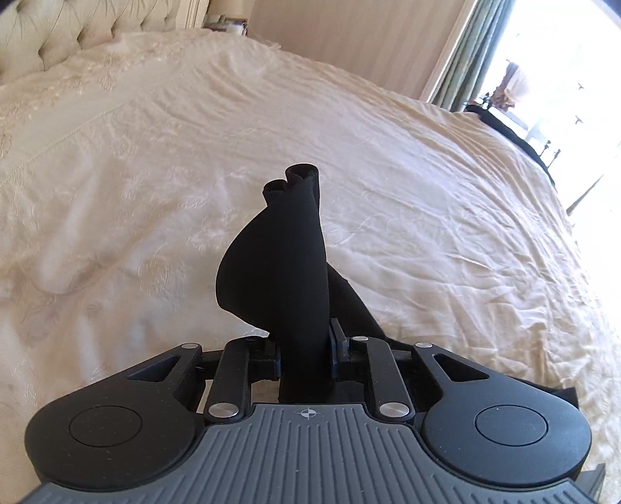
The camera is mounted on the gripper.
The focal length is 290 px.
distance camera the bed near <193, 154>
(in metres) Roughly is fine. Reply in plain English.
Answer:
The bed near <193, 154> appears at a camera distance of 0.40 m.
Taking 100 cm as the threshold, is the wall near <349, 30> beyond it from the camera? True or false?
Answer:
true
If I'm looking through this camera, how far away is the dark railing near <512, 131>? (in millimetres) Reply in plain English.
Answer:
Along the camera's viewing axis, the dark railing near <512, 131> is 983 mm out.
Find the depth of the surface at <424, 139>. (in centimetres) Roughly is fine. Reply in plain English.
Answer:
The depth of the surface at <424, 139> is 78 cm.
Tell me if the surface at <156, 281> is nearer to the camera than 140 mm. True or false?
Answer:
false
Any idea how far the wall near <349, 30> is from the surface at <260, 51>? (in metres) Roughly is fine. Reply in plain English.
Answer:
The straight-line distance between the wall near <349, 30> and the surface at <260, 51> is 1.15 m.
